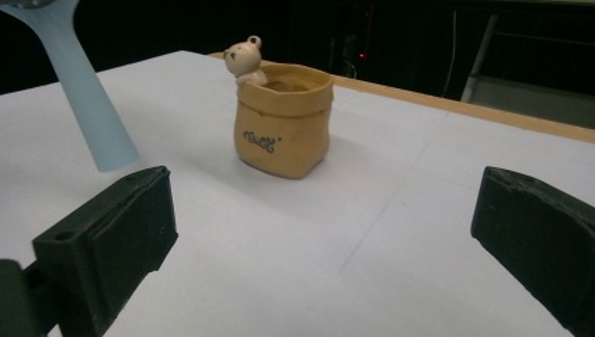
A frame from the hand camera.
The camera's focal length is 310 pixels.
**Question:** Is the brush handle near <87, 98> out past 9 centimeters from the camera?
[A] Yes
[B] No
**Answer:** A

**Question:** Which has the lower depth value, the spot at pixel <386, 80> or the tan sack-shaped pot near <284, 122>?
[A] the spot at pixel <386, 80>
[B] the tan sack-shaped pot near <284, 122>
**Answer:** B

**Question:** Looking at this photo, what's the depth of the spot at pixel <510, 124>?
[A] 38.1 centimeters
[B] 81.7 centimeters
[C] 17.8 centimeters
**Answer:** A

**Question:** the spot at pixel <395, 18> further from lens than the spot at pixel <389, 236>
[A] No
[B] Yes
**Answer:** B

